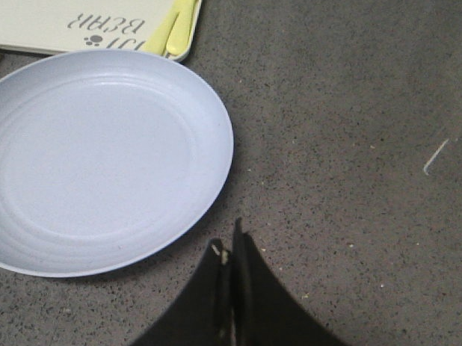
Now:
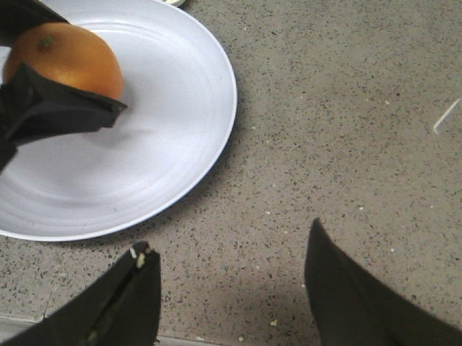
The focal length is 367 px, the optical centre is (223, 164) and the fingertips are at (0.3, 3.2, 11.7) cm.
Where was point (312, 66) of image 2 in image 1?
[302, 114]
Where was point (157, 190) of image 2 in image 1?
[158, 229]
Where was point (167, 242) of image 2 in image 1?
[168, 279]
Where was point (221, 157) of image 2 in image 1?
[220, 197]
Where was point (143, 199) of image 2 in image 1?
[145, 237]
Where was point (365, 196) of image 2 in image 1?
[355, 234]
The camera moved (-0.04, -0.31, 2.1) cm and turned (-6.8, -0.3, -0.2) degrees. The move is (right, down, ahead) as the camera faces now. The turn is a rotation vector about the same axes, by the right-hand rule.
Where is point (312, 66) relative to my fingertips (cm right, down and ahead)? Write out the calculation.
Match in image 1: (302, 114)
Lens distortion: small
Corrected for the turn = (302, 114) rotated by (6.8, 0.3, 0.2) degrees = (306, 69)
Parallax in x = 306 - 312 = -6 px, too small to triangulate
Estimated depth ≈ 33.6 cm
Right of the camera = (x - centre x) · depth / focal length = (312 - 223) · 33.6 / 367 = 8.1 cm
Down from the camera = (y - centre y) · depth / focal length = (66 - 164) · 33.6 / 367 = -9.0 cm
From the fingertips = (right, down, depth) - fingertips = (8.1, -9.0, 33.6) - (0.3, 3.2, 11.7) = (7.8, -12.2, 21.9) cm
Between the fingers? no
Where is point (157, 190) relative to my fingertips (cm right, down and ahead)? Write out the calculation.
Match in image 1: (158, 229)
Lens distortion: small
Corrected for the turn = (158, 229) rotated by (6.8, 0.3, 0.2) degrees = (161, 185)
Parallax in y = 185 - 190 = -5 px, too small to triangulate
Estimated depth ≈ 26.0 cm
Right of the camera = (x - centre x) · depth / focal length = (157 - 223) · 26.0 / 367 = -4.7 cm
Down from the camera = (y - centre y) · depth / focal length = (190 - 164) · 26.0 / 367 = 1.8 cm
From the fingertips = (right, down, depth) - fingertips = (-4.7, 1.8, 26.0) - (0.3, 3.2, 11.7) = (-5.0, -1.4, 14.3) cm
Between the fingers? no
